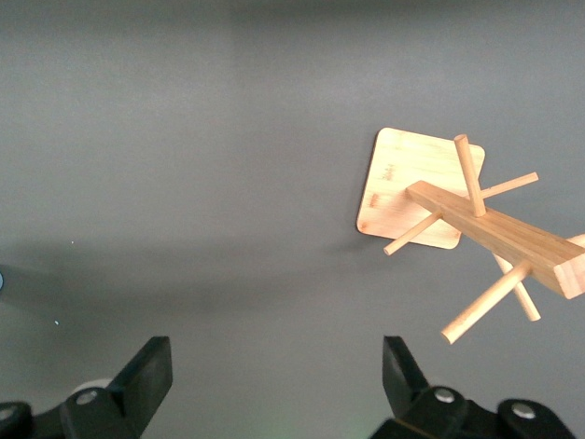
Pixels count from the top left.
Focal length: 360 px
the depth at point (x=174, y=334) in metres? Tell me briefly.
About 0.614 m from the camera.
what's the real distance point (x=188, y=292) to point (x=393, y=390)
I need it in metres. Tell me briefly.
Around 0.511 m.
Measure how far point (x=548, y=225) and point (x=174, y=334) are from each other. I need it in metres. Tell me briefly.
About 0.629 m apart.
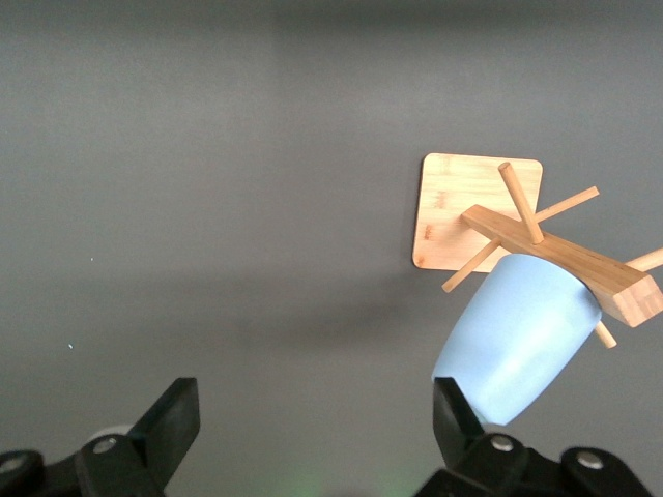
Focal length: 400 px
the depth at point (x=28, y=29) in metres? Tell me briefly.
About 0.528 m from the camera.
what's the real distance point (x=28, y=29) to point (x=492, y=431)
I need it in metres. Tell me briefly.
Around 0.887 m.
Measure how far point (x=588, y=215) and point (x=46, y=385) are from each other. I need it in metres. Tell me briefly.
About 0.869 m apart.
